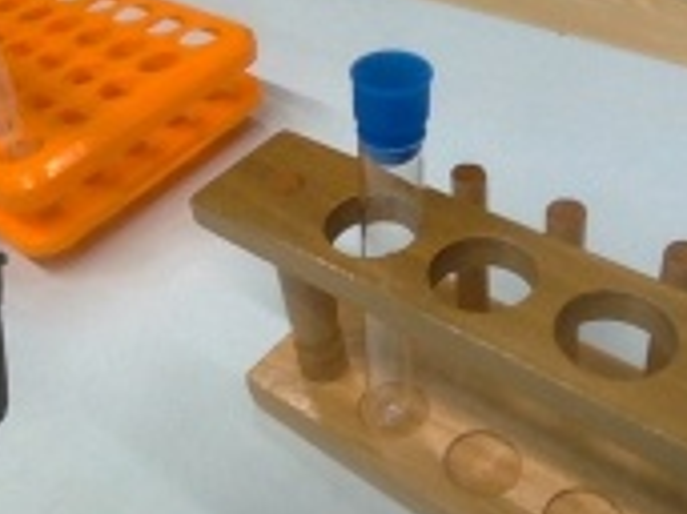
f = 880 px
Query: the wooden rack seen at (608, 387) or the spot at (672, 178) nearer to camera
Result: The wooden rack seen at (608, 387)
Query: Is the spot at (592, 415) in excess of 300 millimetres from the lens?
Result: No
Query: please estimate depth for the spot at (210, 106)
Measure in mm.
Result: 361 millimetres
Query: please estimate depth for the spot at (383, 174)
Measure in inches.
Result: 7.1 inches
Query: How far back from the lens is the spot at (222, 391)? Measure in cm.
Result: 28.1 centimetres
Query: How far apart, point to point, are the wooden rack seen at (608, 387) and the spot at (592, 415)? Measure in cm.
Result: 0.6 centimetres
